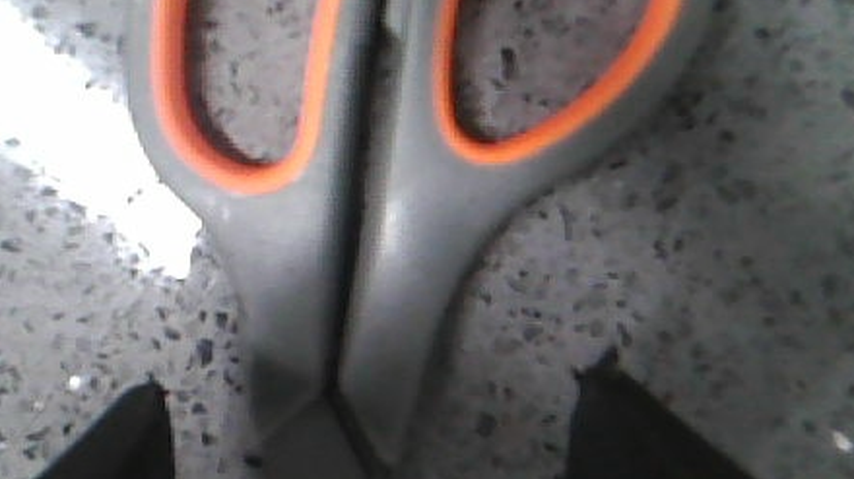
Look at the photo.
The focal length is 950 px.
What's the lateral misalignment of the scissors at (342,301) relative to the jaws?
left by 0.5 centimeters
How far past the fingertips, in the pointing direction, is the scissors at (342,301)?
2.1 centimeters
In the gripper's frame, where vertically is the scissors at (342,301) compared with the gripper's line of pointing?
up by 0.9 centimeters
